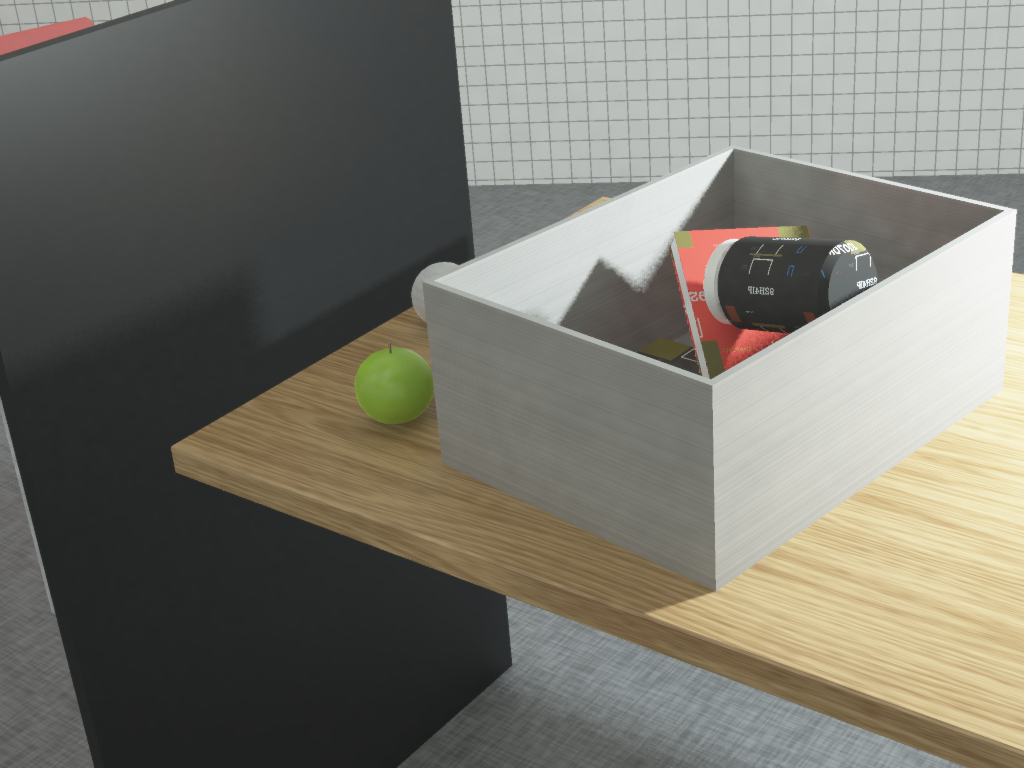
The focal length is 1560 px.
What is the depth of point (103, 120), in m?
1.54
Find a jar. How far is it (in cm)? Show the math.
Pixel: (784, 280)
Endpoints: (704, 282), (868, 288)
Span in the image = sqrt((868 - 704)**2 + (288 - 282)**2) = 164 px
Physical span ~ 13.6 cm
Distance = focal length * physical span / span in the image = 1560 * 13.6 / 164 = 129.4 cm
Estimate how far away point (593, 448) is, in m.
1.19
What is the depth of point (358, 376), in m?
1.39
